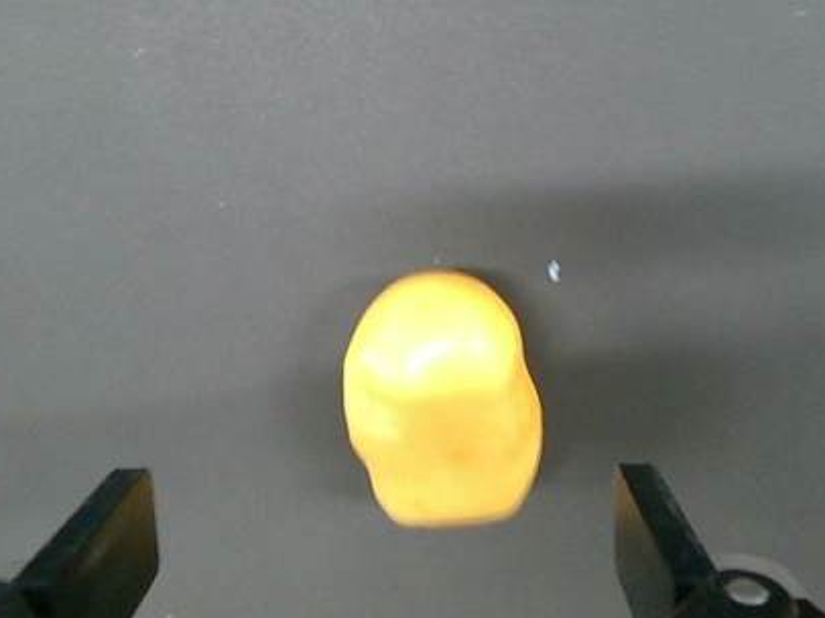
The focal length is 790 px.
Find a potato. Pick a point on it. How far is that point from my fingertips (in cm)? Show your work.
Where the fingertips would meet: pixel (387, 518), depth ≈ 16.4 cm
Potato: pixel (439, 399), depth ≈ 21.8 cm
Ahead = object depth − fingertip depth = 21.8 − 16.4 = 5.4 cm
Right of the fingertips ≈ 1.1 cm
Down from the fingertips ≈ -1.3 cm
Distance = √(ahead² + right² + down²) = √(5.4² + 1.1² + (-1.3)²) = 5.7 cm
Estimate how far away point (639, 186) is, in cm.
27.0
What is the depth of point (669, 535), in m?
0.12
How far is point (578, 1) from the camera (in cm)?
26.3
